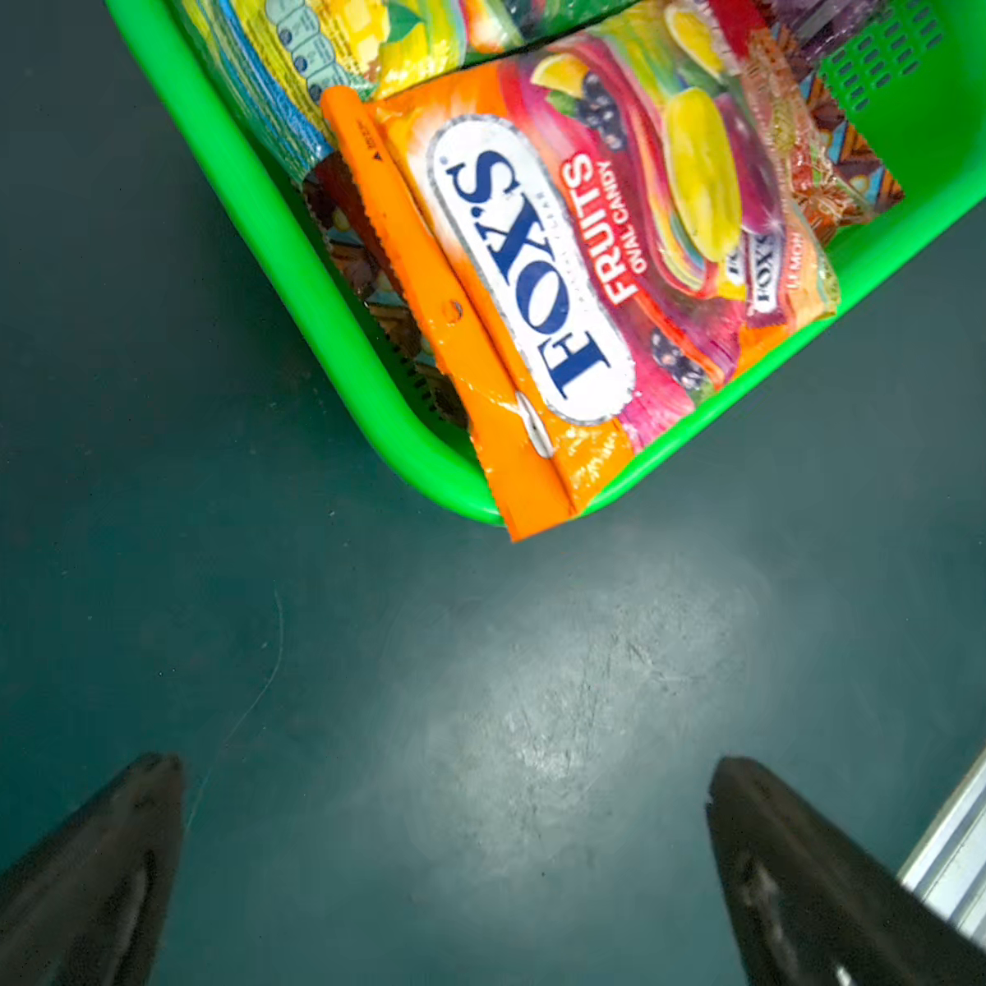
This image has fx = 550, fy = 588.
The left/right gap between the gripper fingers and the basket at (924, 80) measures 24.8 cm right.
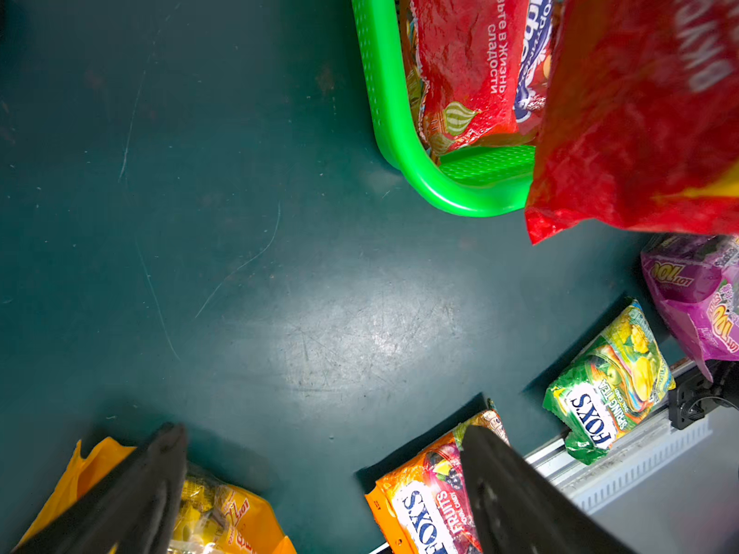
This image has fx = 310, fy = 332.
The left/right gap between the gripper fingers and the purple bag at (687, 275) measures 37.4 cm right.
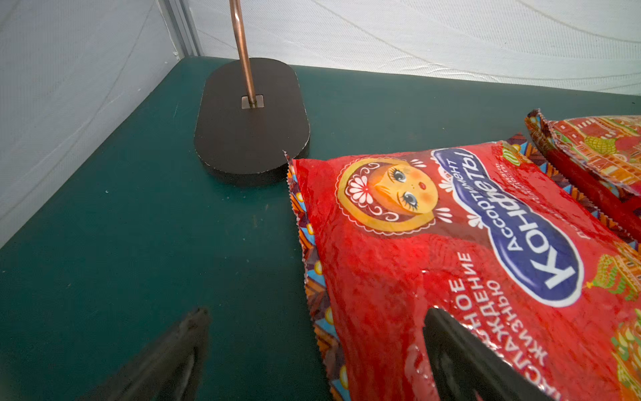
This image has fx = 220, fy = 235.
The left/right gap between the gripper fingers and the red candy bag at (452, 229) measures 8.1 cm right.
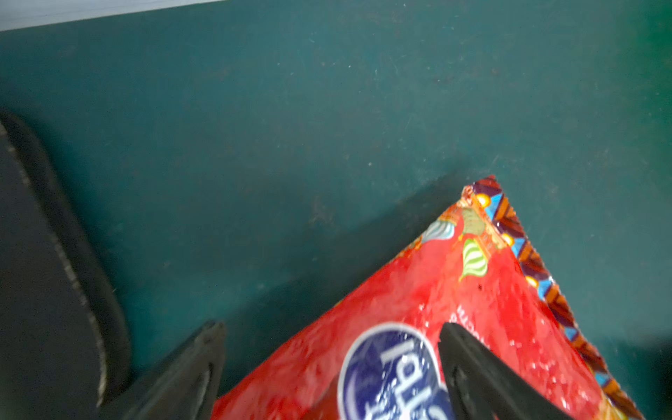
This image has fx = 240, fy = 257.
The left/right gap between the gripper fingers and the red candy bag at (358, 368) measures 1.1 cm right.
